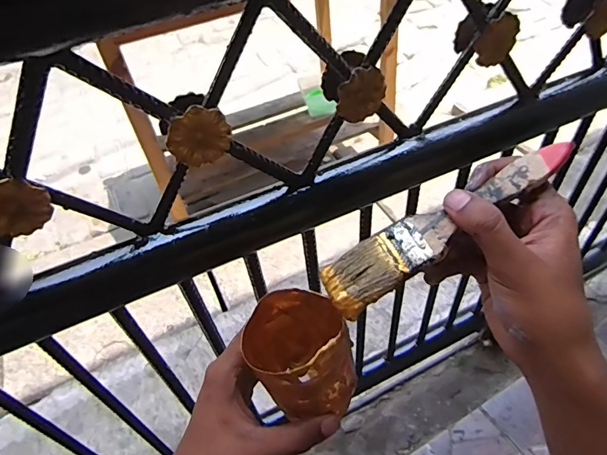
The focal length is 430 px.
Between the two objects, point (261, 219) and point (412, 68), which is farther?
point (412, 68)

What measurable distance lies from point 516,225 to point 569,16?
9.70 inches

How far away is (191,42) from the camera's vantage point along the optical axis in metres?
2.37

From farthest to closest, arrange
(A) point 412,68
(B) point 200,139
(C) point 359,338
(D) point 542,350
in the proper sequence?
1. (A) point 412,68
2. (C) point 359,338
3. (B) point 200,139
4. (D) point 542,350

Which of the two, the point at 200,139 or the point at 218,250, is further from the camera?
the point at 218,250

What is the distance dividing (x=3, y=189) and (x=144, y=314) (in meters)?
1.13

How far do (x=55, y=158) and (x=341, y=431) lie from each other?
1.64 meters

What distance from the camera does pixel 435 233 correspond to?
261mm

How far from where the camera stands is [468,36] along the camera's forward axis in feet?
1.15

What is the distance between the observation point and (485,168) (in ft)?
0.90

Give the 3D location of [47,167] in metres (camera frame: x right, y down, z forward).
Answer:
(-1.080, -0.252, 1.803)

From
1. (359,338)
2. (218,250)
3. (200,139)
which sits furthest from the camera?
(359,338)

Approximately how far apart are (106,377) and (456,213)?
1.09m

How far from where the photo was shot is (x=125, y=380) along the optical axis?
1.05 m

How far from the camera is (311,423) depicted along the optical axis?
29.3 centimetres

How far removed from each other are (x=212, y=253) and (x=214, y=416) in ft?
0.41

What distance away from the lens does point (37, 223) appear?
10.78 inches

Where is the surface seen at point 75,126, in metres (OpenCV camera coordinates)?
(-0.977, -0.433, 1.831)

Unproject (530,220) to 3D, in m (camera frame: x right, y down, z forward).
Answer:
(0.141, -0.004, 0.266)

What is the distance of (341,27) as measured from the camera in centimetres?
237.0

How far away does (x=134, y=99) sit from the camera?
10.03 inches

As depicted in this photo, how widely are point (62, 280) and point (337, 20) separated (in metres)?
2.36
